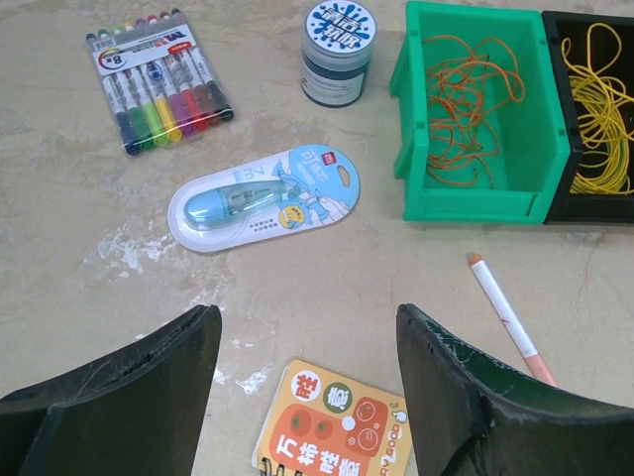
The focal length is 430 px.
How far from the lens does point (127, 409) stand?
0.080m

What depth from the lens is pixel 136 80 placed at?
15.72 inches

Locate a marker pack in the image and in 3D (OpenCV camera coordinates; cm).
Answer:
(159,79), at (-14.6, -14.7, 40.1)

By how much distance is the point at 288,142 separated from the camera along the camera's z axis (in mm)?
398

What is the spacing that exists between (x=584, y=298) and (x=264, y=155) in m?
0.311

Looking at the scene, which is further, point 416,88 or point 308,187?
point 308,187

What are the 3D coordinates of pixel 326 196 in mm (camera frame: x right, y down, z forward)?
(9, -36, 379)

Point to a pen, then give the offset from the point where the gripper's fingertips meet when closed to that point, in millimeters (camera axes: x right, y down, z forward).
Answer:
(509, 317), offset (164, 40, 200)

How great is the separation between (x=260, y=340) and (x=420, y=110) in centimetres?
21.7

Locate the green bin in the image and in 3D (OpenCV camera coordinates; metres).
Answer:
(473, 206), at (0.128, -0.025, 0.343)

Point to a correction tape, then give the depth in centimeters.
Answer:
(264, 197), 36.2 centimeters

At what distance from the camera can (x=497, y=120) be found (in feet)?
1.351

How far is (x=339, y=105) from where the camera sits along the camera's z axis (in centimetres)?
41.0

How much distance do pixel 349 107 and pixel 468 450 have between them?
37.8cm

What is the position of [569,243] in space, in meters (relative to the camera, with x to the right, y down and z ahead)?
(0.230, 0.005, 0.378)

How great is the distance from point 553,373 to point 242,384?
0.251 metres

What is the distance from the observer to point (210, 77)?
40.5 centimetres

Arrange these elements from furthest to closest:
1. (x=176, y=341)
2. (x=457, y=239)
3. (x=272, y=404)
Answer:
1. (x=457, y=239)
2. (x=272, y=404)
3. (x=176, y=341)

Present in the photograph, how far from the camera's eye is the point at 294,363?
32.6 cm

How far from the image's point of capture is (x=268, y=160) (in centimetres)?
38.8

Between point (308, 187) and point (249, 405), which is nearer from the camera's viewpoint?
point (249, 405)
